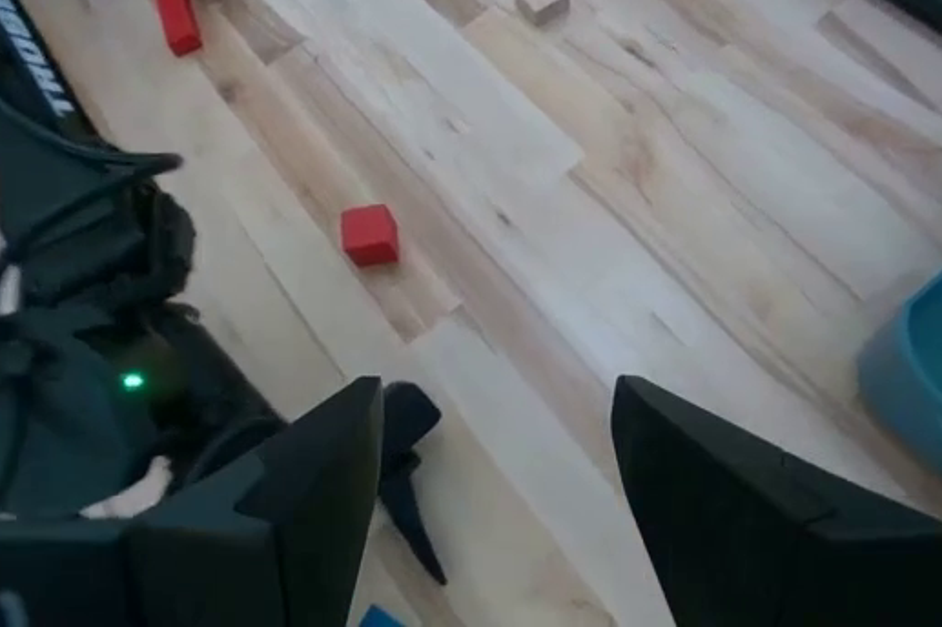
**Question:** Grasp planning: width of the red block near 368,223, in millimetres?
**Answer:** 34 mm

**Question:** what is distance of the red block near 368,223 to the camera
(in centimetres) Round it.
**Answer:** 38 cm

